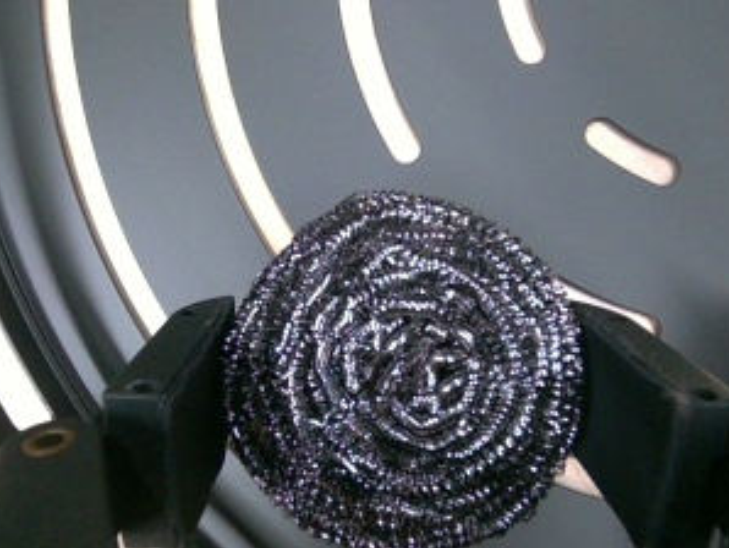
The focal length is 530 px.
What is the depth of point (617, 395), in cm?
7.2
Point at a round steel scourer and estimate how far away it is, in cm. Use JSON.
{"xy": [404, 365], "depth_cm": 6.8}
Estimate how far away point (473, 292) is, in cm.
6.9
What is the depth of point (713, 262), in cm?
13.4
